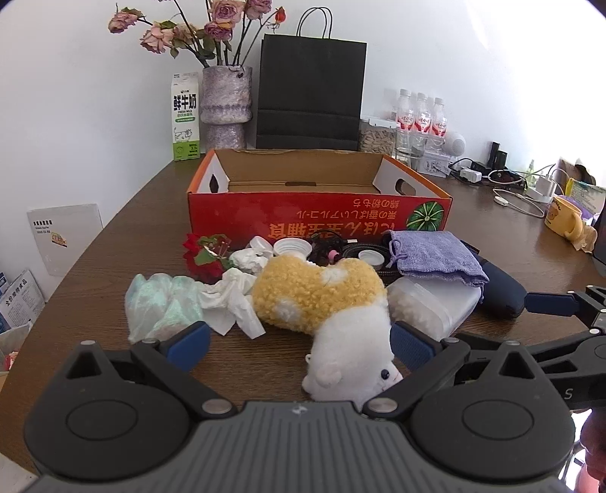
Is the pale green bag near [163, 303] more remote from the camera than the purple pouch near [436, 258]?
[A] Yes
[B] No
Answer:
[B]
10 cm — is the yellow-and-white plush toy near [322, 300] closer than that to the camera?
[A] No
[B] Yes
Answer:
[A]
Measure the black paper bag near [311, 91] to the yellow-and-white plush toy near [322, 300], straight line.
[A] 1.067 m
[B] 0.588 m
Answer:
[B]
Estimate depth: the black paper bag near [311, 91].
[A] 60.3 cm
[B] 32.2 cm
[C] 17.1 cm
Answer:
[A]
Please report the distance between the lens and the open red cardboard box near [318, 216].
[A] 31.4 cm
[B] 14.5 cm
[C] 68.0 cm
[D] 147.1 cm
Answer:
[A]
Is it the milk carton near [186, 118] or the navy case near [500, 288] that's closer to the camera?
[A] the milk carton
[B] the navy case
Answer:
[B]
